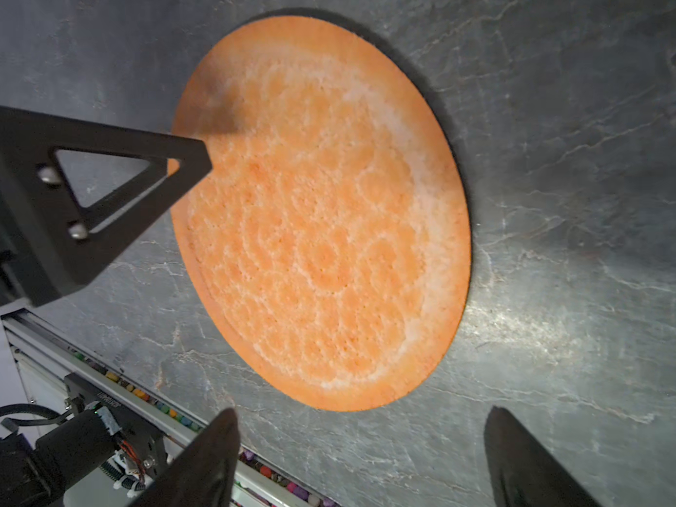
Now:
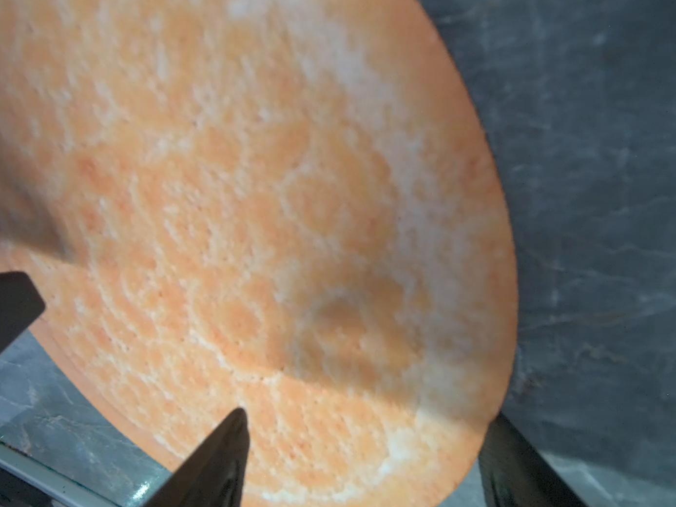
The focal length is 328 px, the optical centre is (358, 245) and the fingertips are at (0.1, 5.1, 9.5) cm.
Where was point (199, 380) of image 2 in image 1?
[293, 298]
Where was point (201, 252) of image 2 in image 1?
[309, 214]
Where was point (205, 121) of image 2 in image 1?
[323, 145]
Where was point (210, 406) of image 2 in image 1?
[297, 317]
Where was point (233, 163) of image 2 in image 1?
[334, 166]
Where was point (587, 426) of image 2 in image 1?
[532, 304]
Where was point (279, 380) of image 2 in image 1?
[343, 293]
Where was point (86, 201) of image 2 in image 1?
[248, 186]
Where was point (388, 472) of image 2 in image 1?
[404, 351]
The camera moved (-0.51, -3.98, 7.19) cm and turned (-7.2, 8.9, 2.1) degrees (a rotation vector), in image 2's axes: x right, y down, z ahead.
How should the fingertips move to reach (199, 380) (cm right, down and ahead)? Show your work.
Same point in image 1: (293, 298)
Lens distortion: small
Without the rotation = (293, 298) rotated by (7.2, -8.9, -2.1) degrees = (240, 261)
Shift in y = 261 − 380 = -119 px
Pixels from centre = 261 − 245 = 16 px
Depth = (focal length × move down − pixels from centre × move ahead) ÷ shift = (328 × (-3.98) − 16 × 7.19) ÷ (-119) = (-1305.44 − 115.04) ÷ (-119) = -1420.48 ÷ (-119) = 11.9 cm
Right of the camera ≈ -5.8 cm
Down from the camera ≈ 4.6 cm
Offset = (right, down, depth) − fingertips = (-5.8, 4.6, 11.9) − (0.1, 5.1, 9.5) = (-5.9, -0.5, 2.4) cm
Is that point where the fingertips would close? no
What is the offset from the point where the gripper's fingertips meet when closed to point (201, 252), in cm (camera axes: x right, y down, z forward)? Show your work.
Same point in image 1: (309, 214)
Lens distortion: small
Without the rotation = (309, 214) rotated by (7.2, -8.9, -2.1) degrees = (252, 173)
Shift in y = 173 − 252 = -79 px
Pixels from centre = 173 − 245 = -72 px
Depth = (focal length × move down − pixels from centre × move ahead) ÷ shift = (328 × (-3.98) − (-72) × 7.19) ÷ (-79) = (-1305.44 − (-517.68)) ÷ (-79) = -787.76 ÷ (-79) = 10.0 cm
Right of the camera = (x − centre x) × depth ÷ focal length = (201 − 358) × 10.0 ÷ 328 = -4.8 cm
Down from the camera = (y − centre y) × depth ÷ focal length = (252 − 245) × 10.0 ÷ 328 = 0.2 cm
Offset = (right, down, depth) − fingertips = (-4.8, 0.2, 10.0) − (0.1, 5.1, 9.5) = (-4.9, -4.9, 0.5) cm
Is that point where the fingertips would close? no
